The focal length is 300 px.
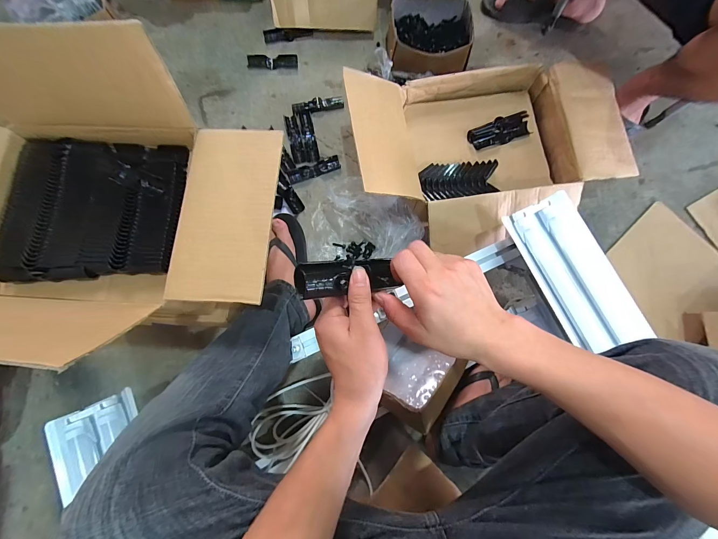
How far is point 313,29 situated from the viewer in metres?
0.810

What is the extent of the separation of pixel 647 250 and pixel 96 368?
50.33 inches

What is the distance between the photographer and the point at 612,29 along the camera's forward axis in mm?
894

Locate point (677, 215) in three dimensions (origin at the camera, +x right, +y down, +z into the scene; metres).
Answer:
(0.765, -0.130, 0.732)

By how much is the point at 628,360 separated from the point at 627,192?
65.4 centimetres

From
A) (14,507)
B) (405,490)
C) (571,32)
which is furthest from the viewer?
(571,32)

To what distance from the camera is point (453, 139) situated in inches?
26.88

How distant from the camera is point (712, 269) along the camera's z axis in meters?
0.699

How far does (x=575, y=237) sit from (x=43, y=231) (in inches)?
33.54

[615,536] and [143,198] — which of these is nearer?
[615,536]

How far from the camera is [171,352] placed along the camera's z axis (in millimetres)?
671

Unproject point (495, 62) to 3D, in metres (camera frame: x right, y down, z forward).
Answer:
(0.376, -0.570, 0.838)

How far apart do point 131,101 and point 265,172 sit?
236 millimetres

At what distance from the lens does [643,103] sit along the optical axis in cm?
72.0

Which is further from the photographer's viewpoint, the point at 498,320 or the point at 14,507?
the point at 14,507

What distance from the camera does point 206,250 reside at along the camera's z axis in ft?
1.384

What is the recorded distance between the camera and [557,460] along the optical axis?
0.323 m

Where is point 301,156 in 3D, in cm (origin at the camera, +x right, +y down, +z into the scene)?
(-14.4, -28.0, 75.5)

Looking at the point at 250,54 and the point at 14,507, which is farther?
the point at 250,54

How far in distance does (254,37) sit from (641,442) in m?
1.082

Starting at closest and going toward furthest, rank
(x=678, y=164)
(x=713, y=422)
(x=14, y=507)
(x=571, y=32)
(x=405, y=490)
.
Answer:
(x=713, y=422)
(x=405, y=490)
(x=14, y=507)
(x=678, y=164)
(x=571, y=32)

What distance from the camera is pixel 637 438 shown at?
0.762 feet

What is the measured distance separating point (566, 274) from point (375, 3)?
0.795 meters
